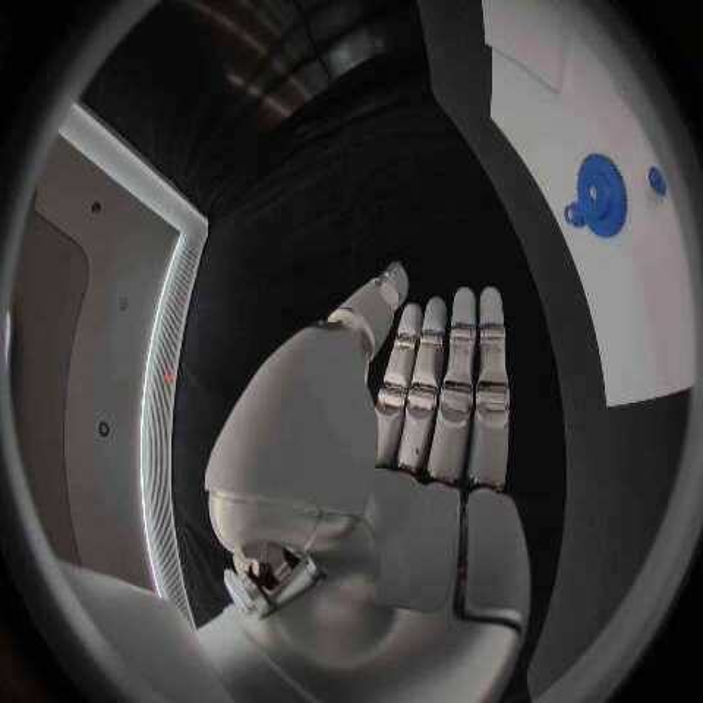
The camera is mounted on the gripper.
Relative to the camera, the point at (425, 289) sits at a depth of 60.0 centimetres.
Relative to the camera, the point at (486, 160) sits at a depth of 27.0 centimetres.
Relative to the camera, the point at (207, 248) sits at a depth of 129.2 centimetres.
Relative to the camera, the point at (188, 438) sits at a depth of 101.4 centimetres.
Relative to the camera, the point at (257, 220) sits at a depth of 103.2 centimetres.
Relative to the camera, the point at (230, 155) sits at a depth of 98.9 centimetres.
